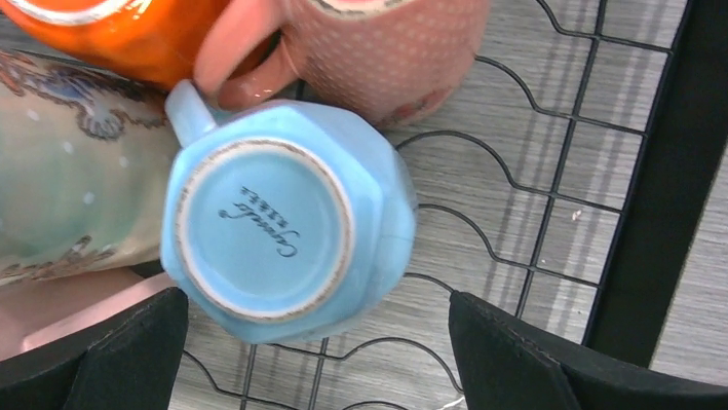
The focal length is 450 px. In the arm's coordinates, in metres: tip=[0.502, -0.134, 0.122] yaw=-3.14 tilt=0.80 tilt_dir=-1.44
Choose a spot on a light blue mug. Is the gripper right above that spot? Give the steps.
Light blue mug: at (293, 205)
Where the gripper would land: (317, 301)
Offset right in the image ≈ -0.001 m
Offset up in the image ≈ 0.032 m
Image right, in the arm's axes = (cos(yaw), sin(yaw)) = (cos(-3.14), sin(-3.14)) = (-1.000, -0.002)
Image up, in the arm's axes = (-sin(yaw), cos(yaw)) = (0.002, -1.000)
Move = offset right × image right + offset up × image up = -0.001 × (-1.000, -0.002) + 0.032 × (0.002, -1.000) = (0.001, -0.032) m
Goal = tip + move = (0.502, -0.134) + (0.001, -0.032) = (0.503, -0.166) m
Length of the move = √(0.001² + (-0.032)²) = 0.032 m
Lined up (within 0.02 m)? 0.032 ≥ 0.02, so no
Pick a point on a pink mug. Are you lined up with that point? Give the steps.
Pink mug: at (380, 52)
Where the gripper would land: (317, 301)
Offset right in the image ≈ 0.020 m
Offset up in the image ≈ 0.074 m
Image right, in the arm's axes = (cos(yaw), sin(yaw)) = (cos(-3.14), sin(-3.14)) = (-1.000, -0.002)
Image up, in the arm's axes = (-sin(yaw), cos(yaw)) = (0.002, -1.000)
Move = offset right × image right + offset up × image up = 0.020 × (-1.000, -0.002) + 0.074 × (0.002, -1.000) = (-0.020, -0.074) m
Goal = tip + move = (0.502, -0.134) + (-0.020, -0.074) = (0.482, -0.208) m
Length of the move = √((-0.020)² + (-0.074)²) = 0.077 m
Lined up (within 0.02 m)? 0.077 ≥ 0.02, so no
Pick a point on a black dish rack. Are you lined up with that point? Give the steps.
Black dish rack: at (713, 50)
Where the gripper would land: (317, 301)
Offset right in the image ≈ 0.147 m
Offset up in the image ≈ 0.093 m
Image right, in the arm's axes = (cos(yaw), sin(yaw)) = (cos(-3.14), sin(-3.14)) = (-1.000, -0.002)
Image up, in the arm's axes = (-sin(yaw), cos(yaw)) = (0.002, -1.000)
Move = offset right × image right + offset up × image up = 0.147 × (-1.000, -0.002) + 0.093 × (0.002, -1.000) = (-0.147, -0.093) m
Goal = tip + move = (0.502, -0.134) + (-0.147, -0.093) = (0.355, -0.227) m
Length of the move = √((-0.147)² + (-0.093)²) = 0.174 m
Lined up (within 0.02 m)? 0.174 ≥ 0.02, so no
